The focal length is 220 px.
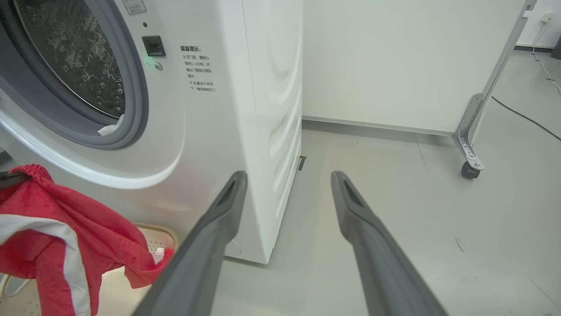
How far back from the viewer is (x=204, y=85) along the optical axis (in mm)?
237

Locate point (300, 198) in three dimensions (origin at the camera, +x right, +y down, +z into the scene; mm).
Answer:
(70, 81, 696)

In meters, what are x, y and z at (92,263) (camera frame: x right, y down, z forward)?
(-0.266, 0.130, 0.301)

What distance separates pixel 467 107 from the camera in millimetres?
734

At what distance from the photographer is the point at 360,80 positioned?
77.8 centimetres

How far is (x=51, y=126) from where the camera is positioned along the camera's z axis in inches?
15.03

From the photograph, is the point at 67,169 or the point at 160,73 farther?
the point at 67,169

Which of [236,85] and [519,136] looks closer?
[236,85]

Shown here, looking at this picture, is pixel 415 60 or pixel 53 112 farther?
pixel 415 60

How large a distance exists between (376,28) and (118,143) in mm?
769

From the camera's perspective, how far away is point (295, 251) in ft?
1.83

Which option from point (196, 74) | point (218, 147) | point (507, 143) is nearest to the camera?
point (196, 74)

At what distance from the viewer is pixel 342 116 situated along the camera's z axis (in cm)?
88.2

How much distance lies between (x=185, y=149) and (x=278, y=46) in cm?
23.8

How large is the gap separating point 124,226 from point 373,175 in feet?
2.37

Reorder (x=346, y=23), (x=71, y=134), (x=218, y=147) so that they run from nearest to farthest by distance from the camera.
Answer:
1. (x=218, y=147)
2. (x=71, y=134)
3. (x=346, y=23)

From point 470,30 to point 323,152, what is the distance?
0.58 m

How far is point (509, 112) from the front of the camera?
1.08 m

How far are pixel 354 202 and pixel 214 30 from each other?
0.671 feet

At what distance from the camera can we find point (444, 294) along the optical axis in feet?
1.48

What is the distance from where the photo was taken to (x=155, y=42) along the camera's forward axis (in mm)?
237

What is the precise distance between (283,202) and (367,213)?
52.4 cm

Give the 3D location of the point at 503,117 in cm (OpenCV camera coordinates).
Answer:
(113.9, -27.7, 103.4)
